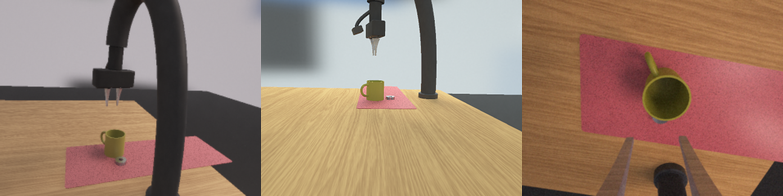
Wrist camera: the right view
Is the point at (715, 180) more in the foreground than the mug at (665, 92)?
No
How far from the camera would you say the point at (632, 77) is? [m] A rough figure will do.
Depth: 0.26 m.
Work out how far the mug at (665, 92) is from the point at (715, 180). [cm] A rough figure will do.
The distance is about 30 cm.
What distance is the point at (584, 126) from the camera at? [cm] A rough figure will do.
Roughly 31 cm.
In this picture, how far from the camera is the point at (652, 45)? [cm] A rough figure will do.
Maybe 24 cm.
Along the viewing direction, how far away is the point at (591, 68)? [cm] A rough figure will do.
Approximately 26 cm.
